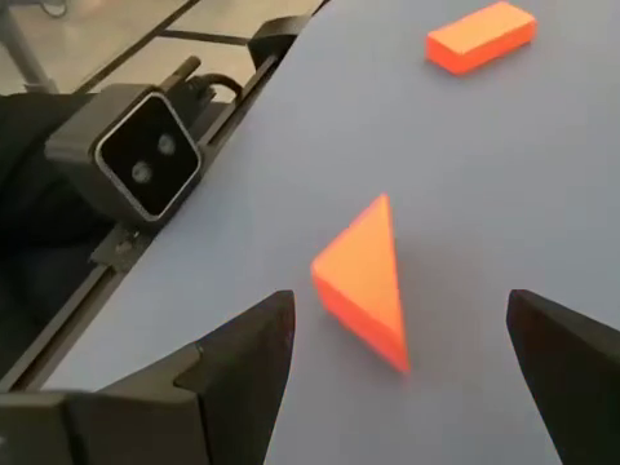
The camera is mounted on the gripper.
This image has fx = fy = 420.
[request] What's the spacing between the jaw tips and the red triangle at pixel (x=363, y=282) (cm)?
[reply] Roughly 2.8cm.
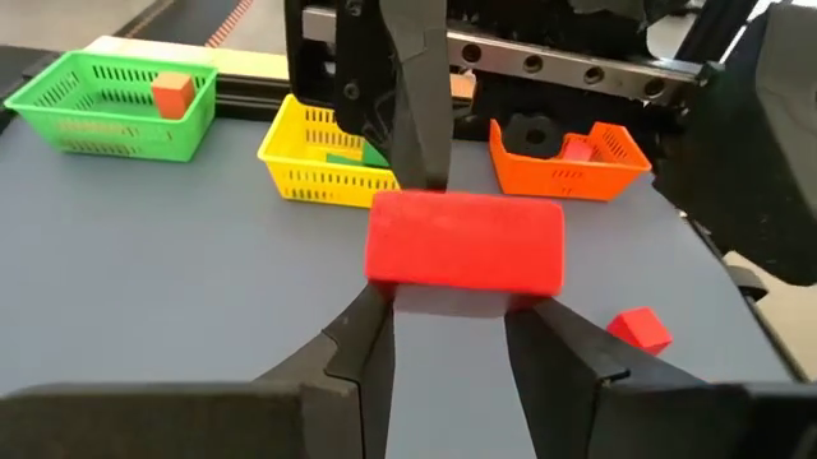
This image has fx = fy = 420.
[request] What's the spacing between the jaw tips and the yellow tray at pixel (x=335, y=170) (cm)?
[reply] Roughly 26.7cm.
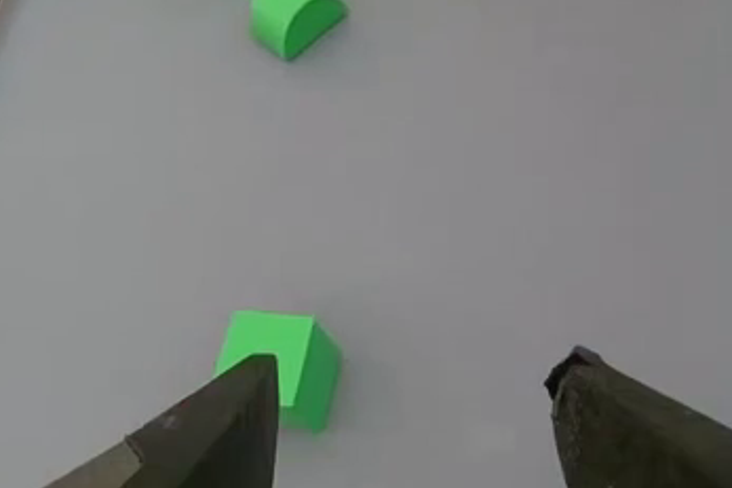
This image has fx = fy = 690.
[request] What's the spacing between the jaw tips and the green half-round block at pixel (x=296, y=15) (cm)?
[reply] Roughly 23.9cm.
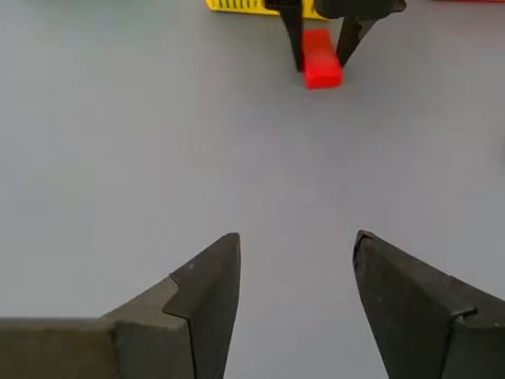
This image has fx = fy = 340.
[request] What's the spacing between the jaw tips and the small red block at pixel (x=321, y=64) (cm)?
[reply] Roughly 22.8cm.
